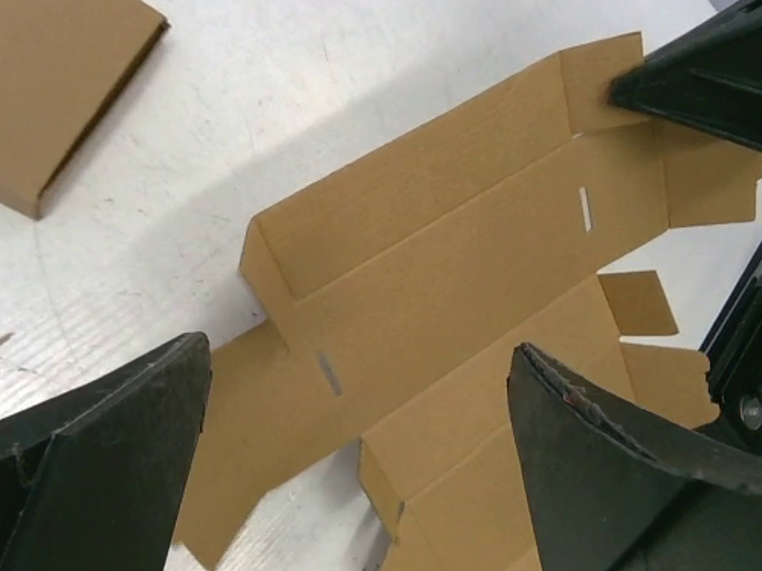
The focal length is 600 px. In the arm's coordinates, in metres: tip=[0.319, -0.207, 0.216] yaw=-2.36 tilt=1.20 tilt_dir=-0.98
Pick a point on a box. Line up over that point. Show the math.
Box: at (5, 86)
Going straight down, the gripper lands at: (232, 394)
Error right in the picture ≈ -0.116 m
Error up in the picture ≈ 0.145 m
Picture right, in the arm's axes = (cos(yaw), sin(yaw)) = (cos(-2.36), sin(-2.36)) = (-0.710, -0.704)
Picture up, in the arm's axes = (-sin(yaw), cos(yaw)) = (0.704, -0.710)
Move = error right × picture right + error up × picture up = -0.116 × (-0.710, -0.704) + 0.145 × (0.704, -0.710) = (0.184, -0.021) m
Goal = tip + move = (0.319, -0.207) + (0.184, -0.021) = (0.503, -0.228) m
Length of the move = √(0.184² + (-0.021)²) = 0.185 m
Already lined up (within 0.02 m)? 0.185 ≥ 0.02, so no
